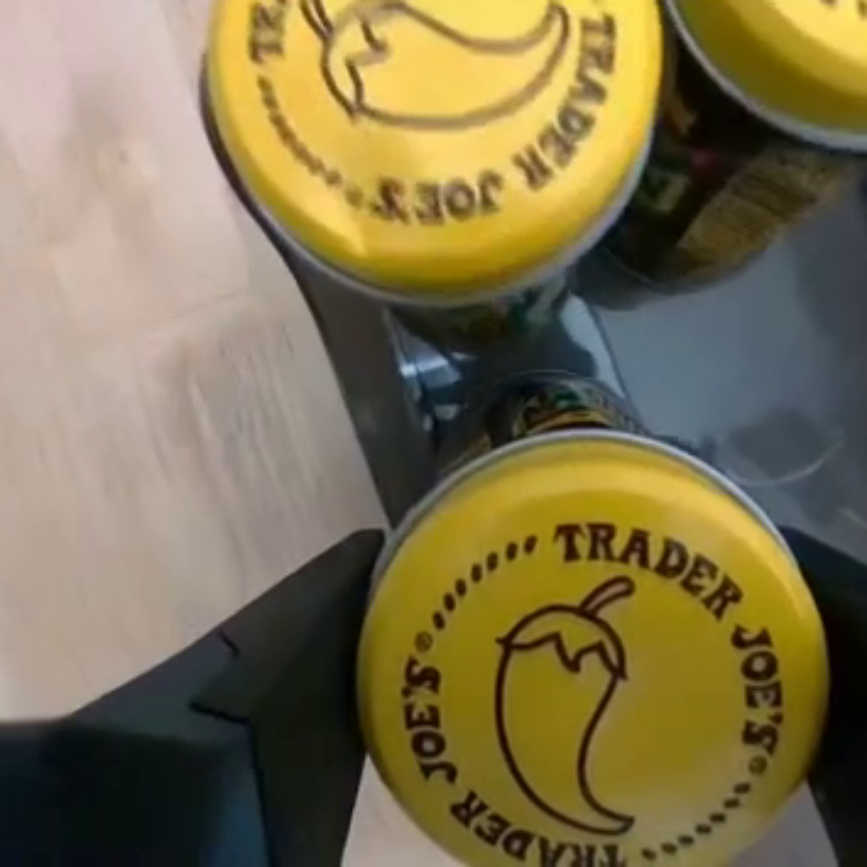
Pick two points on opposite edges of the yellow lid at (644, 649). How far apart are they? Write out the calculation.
Physical size ≈ 4.7 cm
Endpoints: (361, 649), (824, 649)
Size in the image = 824 − 361 = 463 px
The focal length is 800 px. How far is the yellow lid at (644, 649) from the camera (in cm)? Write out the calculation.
Distance = focal length × physical size ÷ size in the image = 800 × 4.7 ÷ 463 = 8.1 cm
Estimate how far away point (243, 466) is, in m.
0.194
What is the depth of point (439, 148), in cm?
7.8
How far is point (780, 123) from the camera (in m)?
0.086
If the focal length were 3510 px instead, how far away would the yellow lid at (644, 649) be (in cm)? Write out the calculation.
Distance = focal length × physical size ÷ size in the image = 3510 × 4.7 ÷ 463 = 35.6 cm
